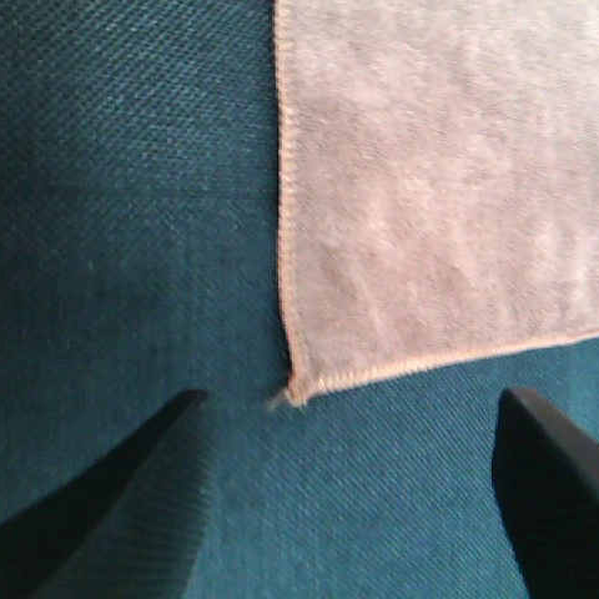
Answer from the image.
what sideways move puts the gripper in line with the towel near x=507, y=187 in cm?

right: 6.1

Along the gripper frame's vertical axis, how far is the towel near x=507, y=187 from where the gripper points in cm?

up: 1.8

